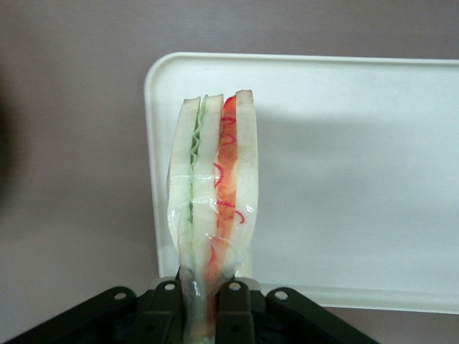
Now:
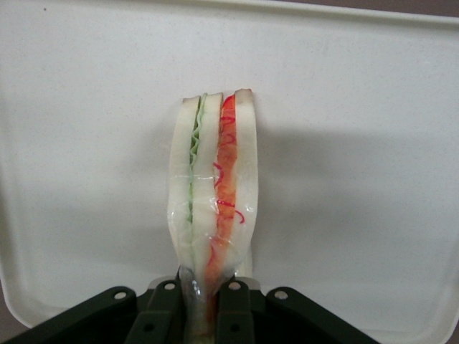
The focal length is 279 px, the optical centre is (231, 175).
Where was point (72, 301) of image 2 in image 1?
hidden
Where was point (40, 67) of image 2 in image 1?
hidden
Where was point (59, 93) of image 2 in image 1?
hidden
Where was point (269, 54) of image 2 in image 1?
[365, 91]
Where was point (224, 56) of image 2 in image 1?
[332, 93]
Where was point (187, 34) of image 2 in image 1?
[305, 80]
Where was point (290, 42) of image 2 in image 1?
[381, 81]
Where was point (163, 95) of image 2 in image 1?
[284, 123]
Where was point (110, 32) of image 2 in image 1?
[250, 81]
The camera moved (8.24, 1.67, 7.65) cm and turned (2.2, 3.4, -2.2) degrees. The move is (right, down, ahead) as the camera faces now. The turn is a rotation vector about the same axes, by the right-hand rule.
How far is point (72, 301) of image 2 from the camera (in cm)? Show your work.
Same point in image 1: hidden, so can't triangulate
Depth ≈ 24.4 cm
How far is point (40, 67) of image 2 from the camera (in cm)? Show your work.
Same point in image 1: hidden, so can't triangulate
Depth ≈ 18.3 cm
